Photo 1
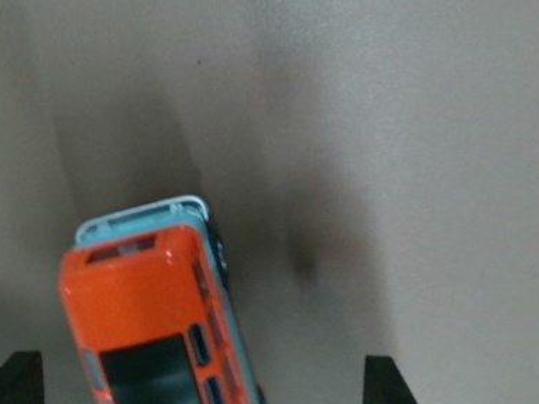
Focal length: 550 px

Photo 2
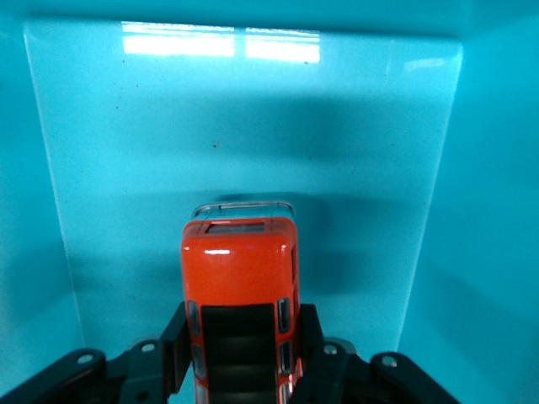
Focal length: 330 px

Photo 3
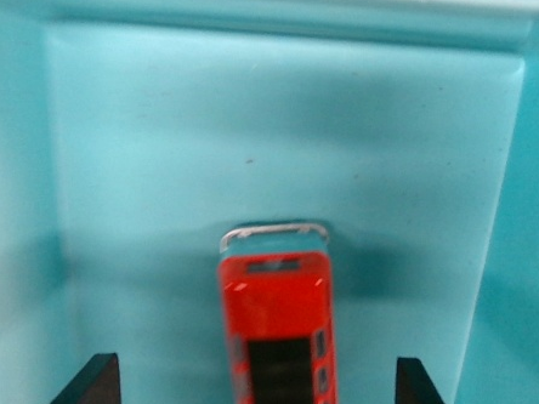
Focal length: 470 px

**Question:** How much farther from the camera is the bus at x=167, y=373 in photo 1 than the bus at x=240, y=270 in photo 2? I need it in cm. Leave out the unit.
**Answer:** 3.5

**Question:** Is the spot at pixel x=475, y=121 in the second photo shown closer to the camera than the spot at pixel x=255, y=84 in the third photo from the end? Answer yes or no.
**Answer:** Yes

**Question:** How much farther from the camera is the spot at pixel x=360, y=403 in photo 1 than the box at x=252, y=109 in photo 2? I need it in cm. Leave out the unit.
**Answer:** 6.3

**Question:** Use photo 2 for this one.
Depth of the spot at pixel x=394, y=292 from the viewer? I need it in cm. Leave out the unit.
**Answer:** 20.9

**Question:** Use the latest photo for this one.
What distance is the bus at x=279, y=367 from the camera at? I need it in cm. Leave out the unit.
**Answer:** 19.8

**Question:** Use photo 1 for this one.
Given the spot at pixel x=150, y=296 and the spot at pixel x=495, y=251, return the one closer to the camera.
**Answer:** spot at pixel x=150, y=296

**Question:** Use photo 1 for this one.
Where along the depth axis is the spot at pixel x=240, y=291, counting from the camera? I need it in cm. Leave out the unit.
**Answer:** 22.2

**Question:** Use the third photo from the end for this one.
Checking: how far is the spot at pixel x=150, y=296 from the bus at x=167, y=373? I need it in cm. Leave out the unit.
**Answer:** 2.3

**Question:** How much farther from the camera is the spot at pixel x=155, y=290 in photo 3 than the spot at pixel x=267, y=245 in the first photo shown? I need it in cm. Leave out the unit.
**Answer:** 3.6

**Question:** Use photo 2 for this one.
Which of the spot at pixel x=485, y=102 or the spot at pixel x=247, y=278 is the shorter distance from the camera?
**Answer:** spot at pixel x=247, y=278

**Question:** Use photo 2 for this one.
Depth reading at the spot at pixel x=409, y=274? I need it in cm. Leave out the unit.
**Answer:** 20.5

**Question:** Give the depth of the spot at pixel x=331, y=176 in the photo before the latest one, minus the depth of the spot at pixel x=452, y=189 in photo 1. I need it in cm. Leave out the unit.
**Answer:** -3.1

